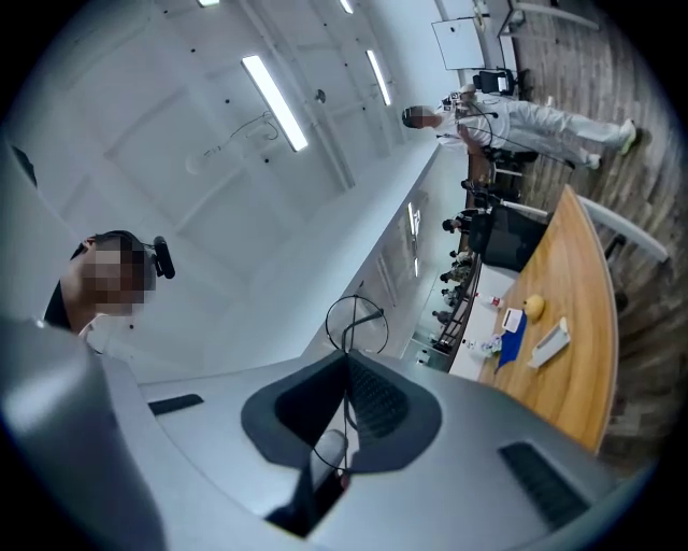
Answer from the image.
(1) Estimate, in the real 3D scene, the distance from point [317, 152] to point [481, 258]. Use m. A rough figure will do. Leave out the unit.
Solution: 2.9
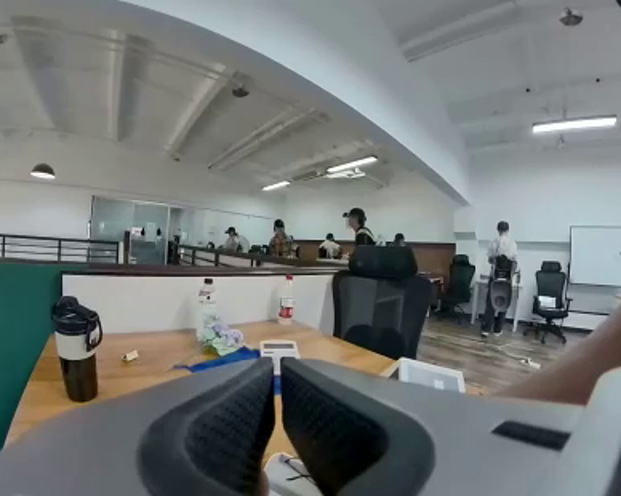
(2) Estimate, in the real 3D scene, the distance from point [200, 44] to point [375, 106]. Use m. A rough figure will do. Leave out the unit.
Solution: 1.4
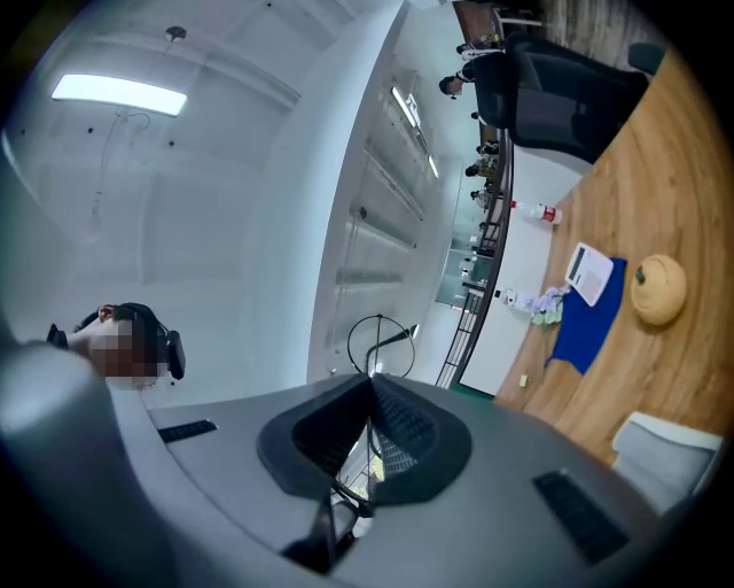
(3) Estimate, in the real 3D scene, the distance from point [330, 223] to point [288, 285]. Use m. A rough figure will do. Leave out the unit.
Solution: 0.7
